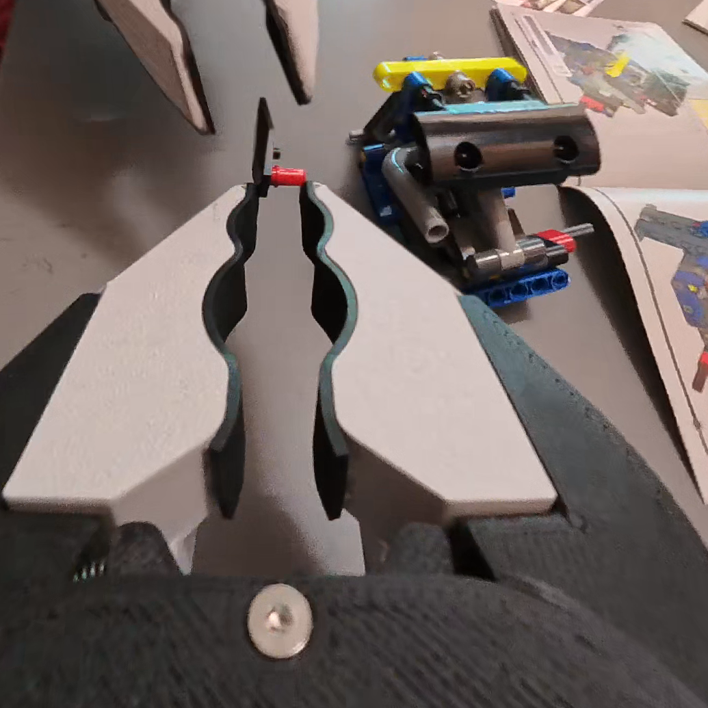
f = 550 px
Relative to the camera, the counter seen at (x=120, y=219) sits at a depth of 198 mm.
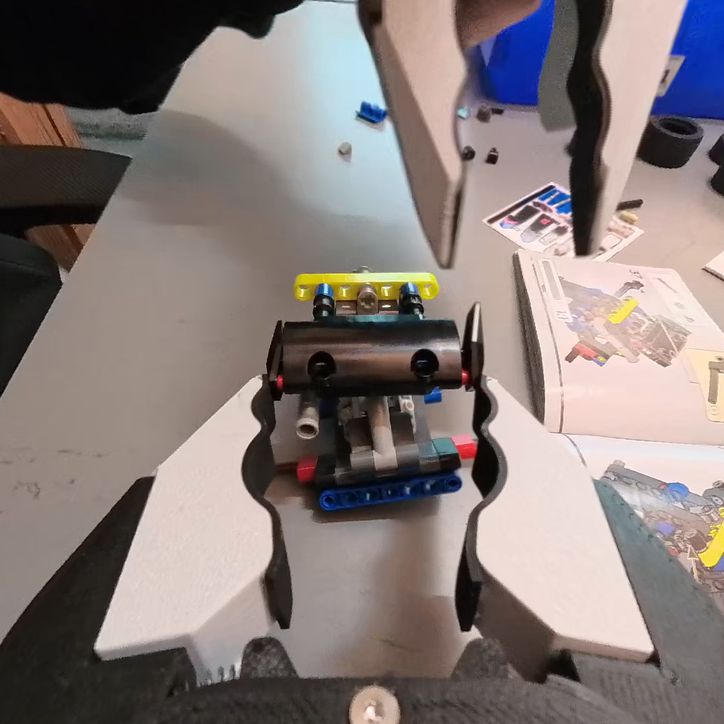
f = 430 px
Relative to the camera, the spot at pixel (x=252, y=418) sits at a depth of 107 mm.
